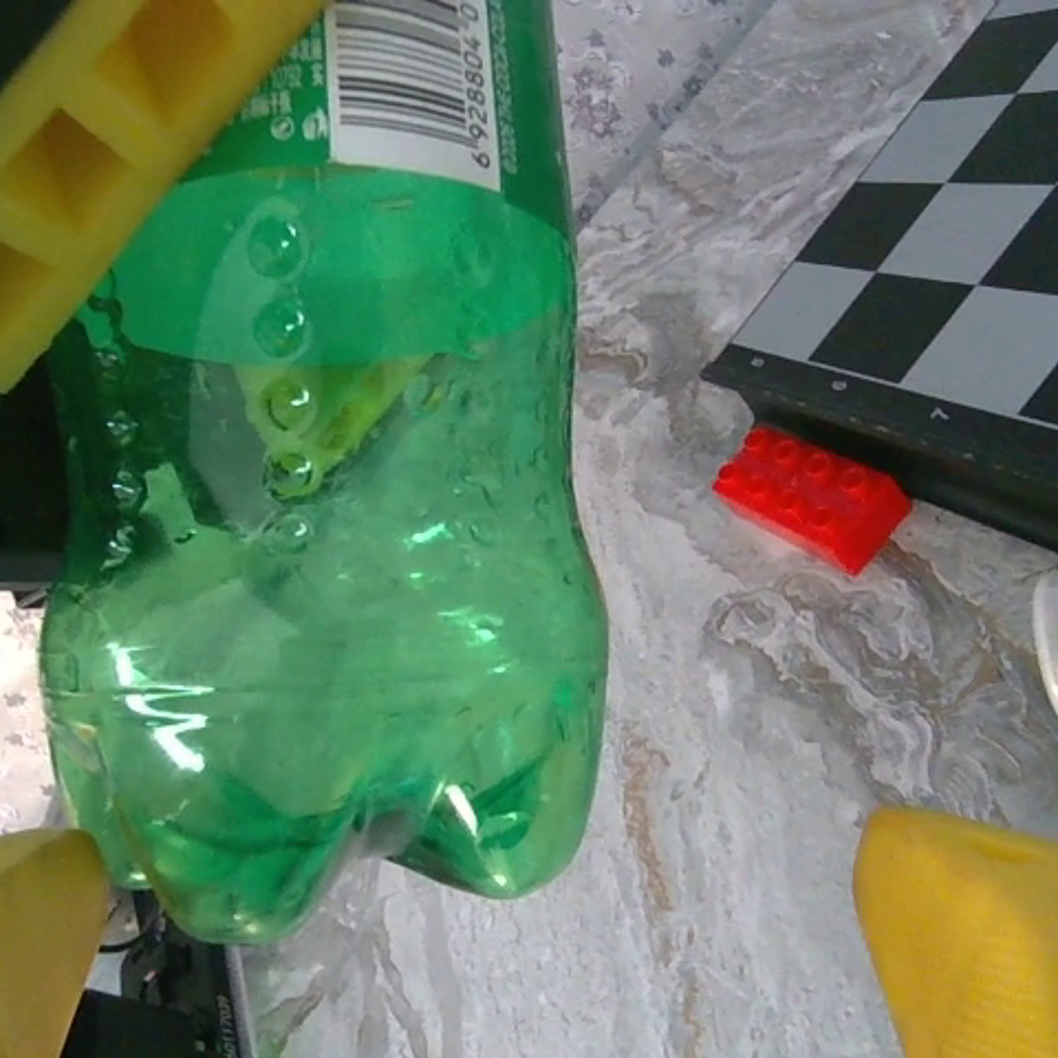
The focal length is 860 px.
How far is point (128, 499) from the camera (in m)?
0.083
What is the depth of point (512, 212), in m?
0.083
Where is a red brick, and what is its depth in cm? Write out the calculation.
Pixel: (812, 499)
Edge pixels: (736, 452), (889, 536)
Size in the image = √((889 - 736)² + (536 - 452)²) = 175 px
Actual size ≈ 6.3 cm
Depth = focal length × actual size / size in the image = 860 × 6.3 / 175 = 31.0 cm
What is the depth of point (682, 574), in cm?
34.7
